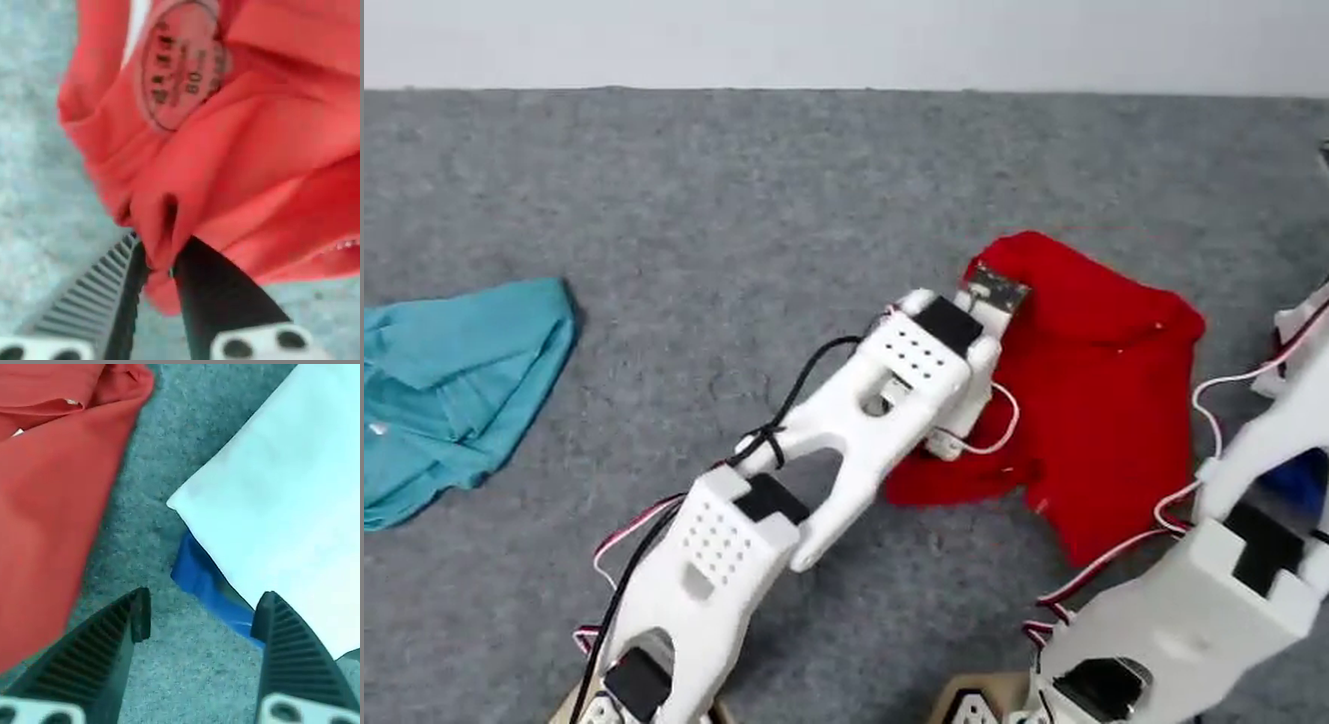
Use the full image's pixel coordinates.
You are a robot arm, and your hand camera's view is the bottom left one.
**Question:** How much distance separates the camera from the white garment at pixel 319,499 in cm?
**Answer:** about 18.8 cm

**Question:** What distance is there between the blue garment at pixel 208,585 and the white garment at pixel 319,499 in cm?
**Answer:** about 8.8 cm

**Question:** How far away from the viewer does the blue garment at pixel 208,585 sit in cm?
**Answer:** about 23.0 cm

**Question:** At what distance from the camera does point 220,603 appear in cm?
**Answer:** about 23.7 cm

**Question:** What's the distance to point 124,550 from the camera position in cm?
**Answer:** about 23.8 cm

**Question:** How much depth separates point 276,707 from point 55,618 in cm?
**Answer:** about 16.4 cm

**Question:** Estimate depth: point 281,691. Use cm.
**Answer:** about 8.1 cm

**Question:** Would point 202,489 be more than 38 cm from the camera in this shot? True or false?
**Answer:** false

